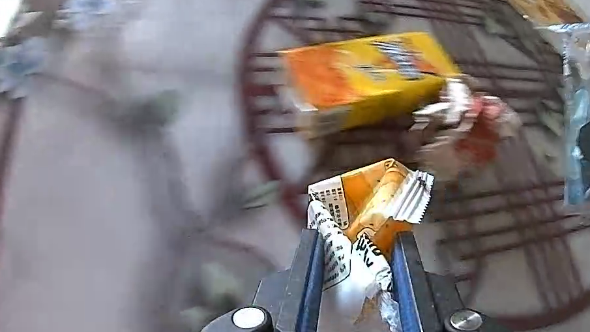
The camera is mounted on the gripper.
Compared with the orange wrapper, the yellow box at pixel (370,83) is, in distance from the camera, farther.
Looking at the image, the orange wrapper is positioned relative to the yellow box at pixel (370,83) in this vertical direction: down.
